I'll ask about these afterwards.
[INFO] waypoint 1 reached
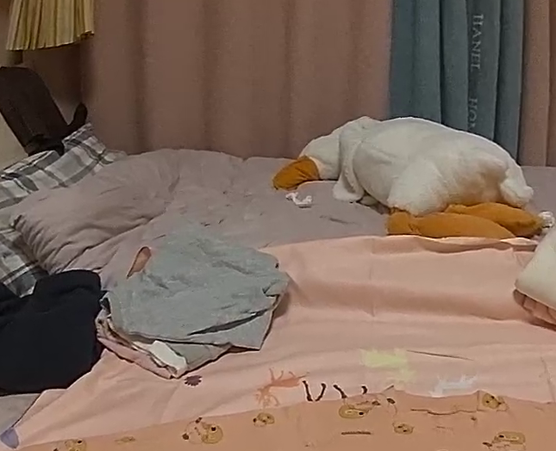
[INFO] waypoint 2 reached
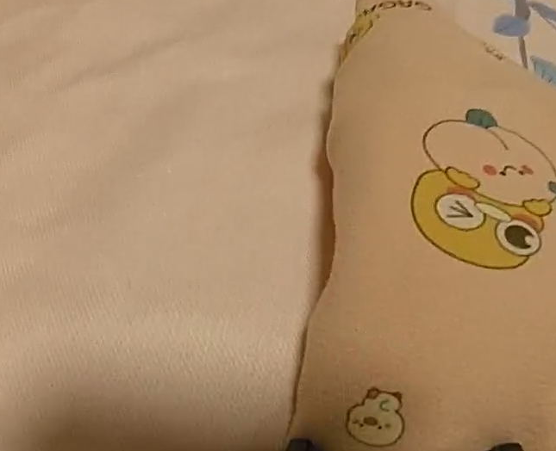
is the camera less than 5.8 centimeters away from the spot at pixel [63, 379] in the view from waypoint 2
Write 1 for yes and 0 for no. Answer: 0
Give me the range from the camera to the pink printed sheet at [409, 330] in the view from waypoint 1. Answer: About 76.2 centimeters from the camera.
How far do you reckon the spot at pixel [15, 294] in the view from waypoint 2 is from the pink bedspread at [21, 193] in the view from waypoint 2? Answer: Estimated: 3.4 centimeters.
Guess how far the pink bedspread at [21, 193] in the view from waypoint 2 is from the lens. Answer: The pink bedspread at [21, 193] in the view from waypoint 2 sits about 14.8 centimeters away.
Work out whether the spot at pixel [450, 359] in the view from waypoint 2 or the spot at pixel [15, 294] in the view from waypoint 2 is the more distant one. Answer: The spot at pixel [15, 294] in the view from waypoint 2 lies farther out.
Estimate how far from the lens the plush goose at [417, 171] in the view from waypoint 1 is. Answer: It's roughly 101.3 centimeters from the lens.
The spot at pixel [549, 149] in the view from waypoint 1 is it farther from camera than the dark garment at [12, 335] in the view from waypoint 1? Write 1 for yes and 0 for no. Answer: 1
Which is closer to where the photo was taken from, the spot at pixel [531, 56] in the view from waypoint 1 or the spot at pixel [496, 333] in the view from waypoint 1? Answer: The spot at pixel [496, 333] in the view from waypoint 1, I think.
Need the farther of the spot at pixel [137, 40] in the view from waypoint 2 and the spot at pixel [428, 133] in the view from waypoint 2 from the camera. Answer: The spot at pixel [137, 40] in the view from waypoint 2 sits farther back.
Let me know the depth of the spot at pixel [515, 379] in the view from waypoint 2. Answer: The camera is 10.4 centimeters from the spot at pixel [515, 379] in the view from waypoint 2.
